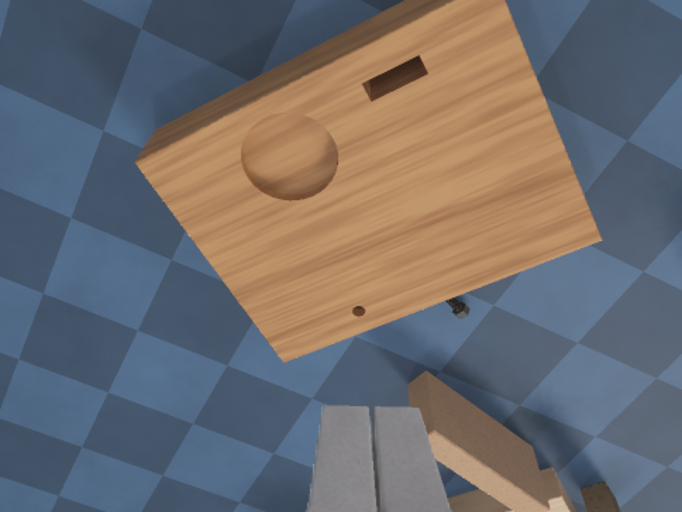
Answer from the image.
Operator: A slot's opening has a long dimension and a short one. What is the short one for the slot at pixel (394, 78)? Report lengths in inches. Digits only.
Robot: 0.3
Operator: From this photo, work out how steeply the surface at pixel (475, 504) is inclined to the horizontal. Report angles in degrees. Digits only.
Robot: 90
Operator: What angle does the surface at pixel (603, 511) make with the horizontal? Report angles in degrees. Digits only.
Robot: 90
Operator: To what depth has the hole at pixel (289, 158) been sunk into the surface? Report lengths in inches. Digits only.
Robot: 0.2
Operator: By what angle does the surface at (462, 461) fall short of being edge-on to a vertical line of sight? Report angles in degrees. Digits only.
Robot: 88
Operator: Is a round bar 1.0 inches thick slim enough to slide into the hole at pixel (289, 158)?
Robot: yes
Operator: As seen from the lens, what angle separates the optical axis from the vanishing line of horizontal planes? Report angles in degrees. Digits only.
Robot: 55
